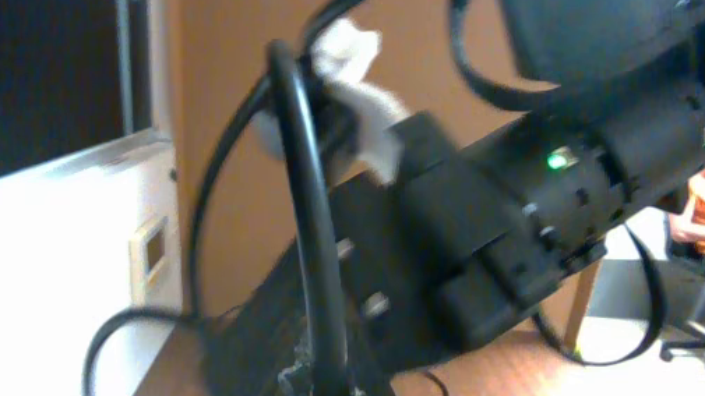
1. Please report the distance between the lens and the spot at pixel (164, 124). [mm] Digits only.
851
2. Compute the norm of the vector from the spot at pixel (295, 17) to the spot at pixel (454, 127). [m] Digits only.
0.349
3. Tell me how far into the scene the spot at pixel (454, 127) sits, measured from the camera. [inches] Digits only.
33.1
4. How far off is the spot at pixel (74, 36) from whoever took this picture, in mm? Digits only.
573
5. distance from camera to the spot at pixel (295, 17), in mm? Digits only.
788
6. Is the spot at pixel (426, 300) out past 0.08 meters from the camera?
Yes.
